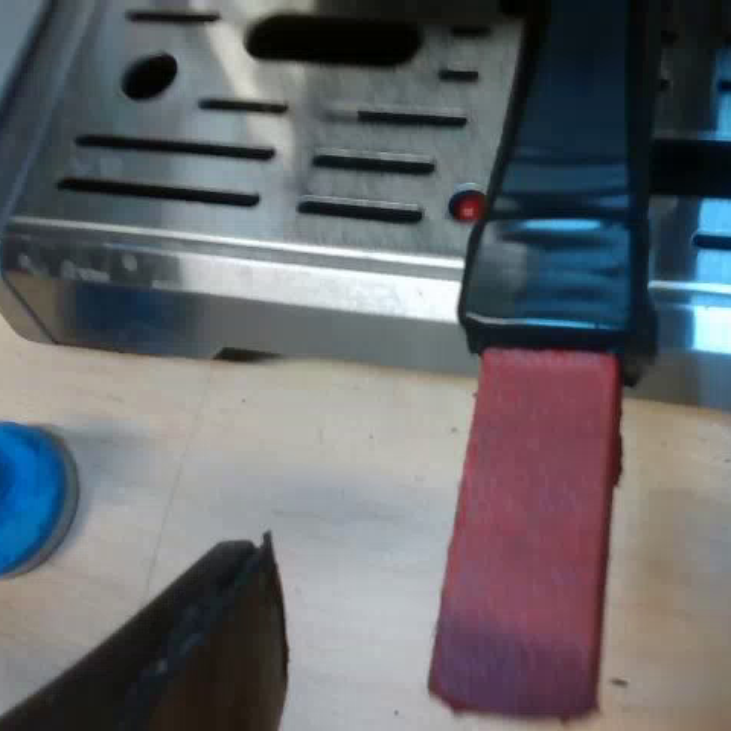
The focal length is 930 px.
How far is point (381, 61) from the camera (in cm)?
28.5
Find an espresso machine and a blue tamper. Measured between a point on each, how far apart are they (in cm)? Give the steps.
Espresso machine: pixel (294, 290), depth: about 26.0 cm
Blue tamper: pixel (20, 497), depth: about 29.4 cm
Difference in the image plane: about 11.1 cm
Depth difference = 29.4 - 26.0 = 3.4 cm
Straight-line distance = sqrt(difference in the image plane^2 + depth difference^2) = sqrt(11.1^2 + 3.4^2) = 11.6 cm
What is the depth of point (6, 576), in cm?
29.9
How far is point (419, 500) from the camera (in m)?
0.29
